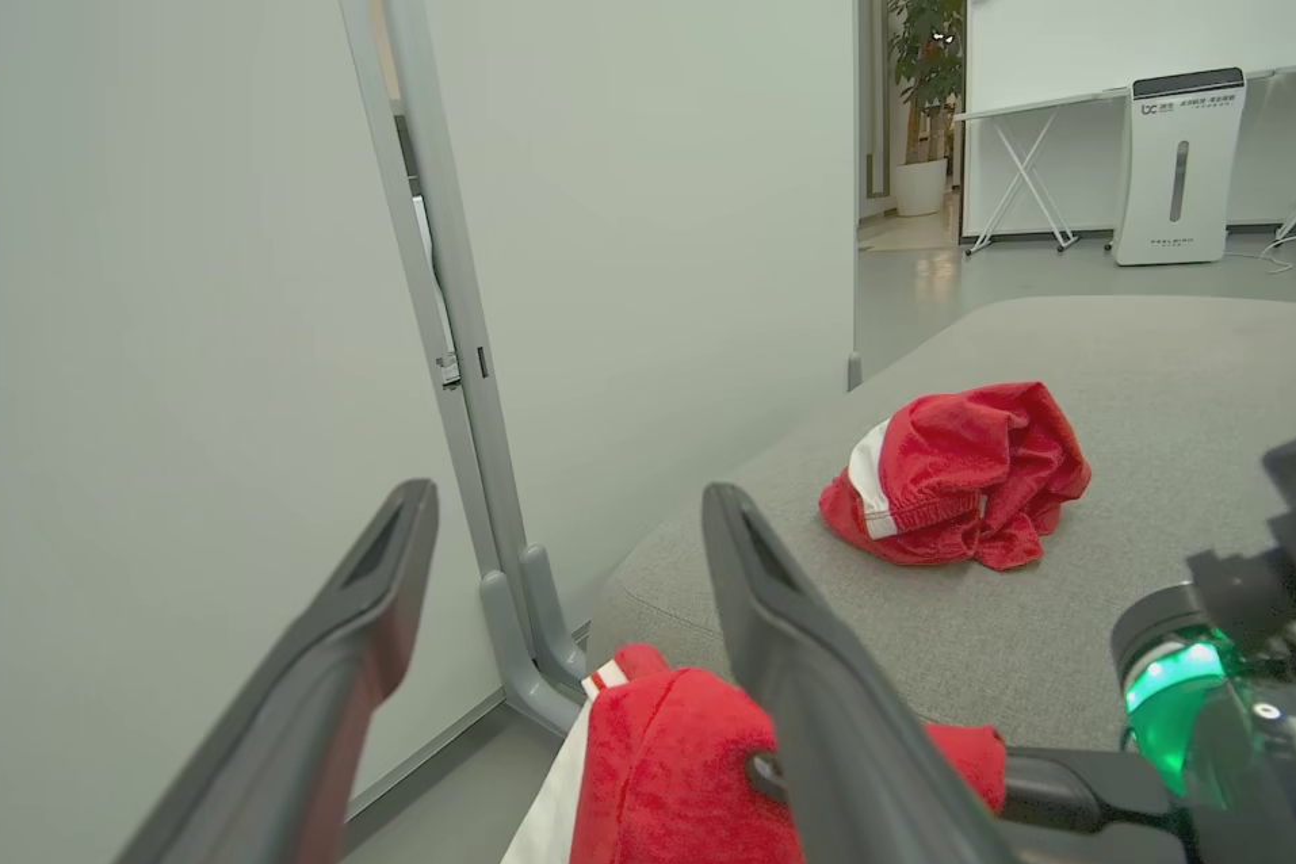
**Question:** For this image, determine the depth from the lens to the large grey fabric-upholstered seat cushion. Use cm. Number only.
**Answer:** 65.1

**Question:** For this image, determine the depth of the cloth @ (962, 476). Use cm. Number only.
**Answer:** 41.7

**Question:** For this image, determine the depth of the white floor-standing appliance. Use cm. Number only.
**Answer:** 243.3

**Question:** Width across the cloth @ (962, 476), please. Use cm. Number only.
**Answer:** 11.2

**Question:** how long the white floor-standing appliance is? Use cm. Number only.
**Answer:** 71.8

